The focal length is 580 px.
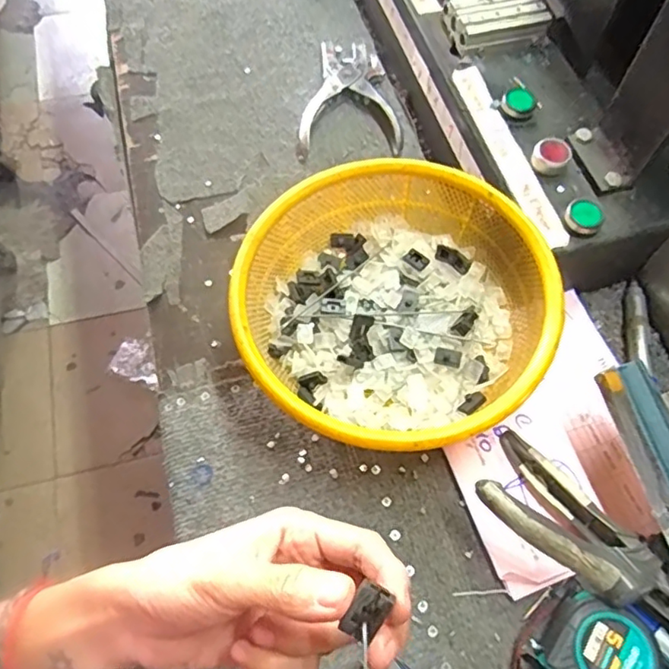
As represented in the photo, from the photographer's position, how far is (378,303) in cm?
47.4

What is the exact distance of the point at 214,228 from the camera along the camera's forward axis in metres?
0.53

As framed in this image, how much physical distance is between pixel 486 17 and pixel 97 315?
129.0 centimetres

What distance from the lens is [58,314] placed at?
1519mm

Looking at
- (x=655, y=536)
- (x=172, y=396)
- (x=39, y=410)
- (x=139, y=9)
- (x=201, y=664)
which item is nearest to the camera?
(x=201, y=664)

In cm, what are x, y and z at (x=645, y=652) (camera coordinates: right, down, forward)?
(18.9, 19.3, 35.3)

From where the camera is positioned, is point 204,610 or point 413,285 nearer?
point 204,610

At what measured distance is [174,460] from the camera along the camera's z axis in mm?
437

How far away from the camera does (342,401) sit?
43.9cm

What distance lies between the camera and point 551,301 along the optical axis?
15.89 inches

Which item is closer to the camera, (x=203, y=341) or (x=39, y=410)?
(x=203, y=341)

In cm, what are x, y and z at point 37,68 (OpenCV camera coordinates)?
(-95.1, -85.4, 186.2)

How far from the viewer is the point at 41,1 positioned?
6.646 feet

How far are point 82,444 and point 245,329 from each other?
3.785ft

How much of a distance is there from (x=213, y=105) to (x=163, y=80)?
0.07m

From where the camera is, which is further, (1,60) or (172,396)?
(1,60)

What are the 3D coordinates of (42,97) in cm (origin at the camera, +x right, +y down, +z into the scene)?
(-92.6, -75.1, 184.2)

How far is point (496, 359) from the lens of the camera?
45.1 centimetres

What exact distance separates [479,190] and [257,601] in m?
0.35

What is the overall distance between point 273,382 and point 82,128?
171.5 cm

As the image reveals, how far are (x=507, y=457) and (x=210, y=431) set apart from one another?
9.00 inches

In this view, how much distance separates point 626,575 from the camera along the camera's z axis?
358 millimetres

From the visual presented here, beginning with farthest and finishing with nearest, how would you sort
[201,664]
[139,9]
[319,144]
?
1. [139,9]
2. [319,144]
3. [201,664]
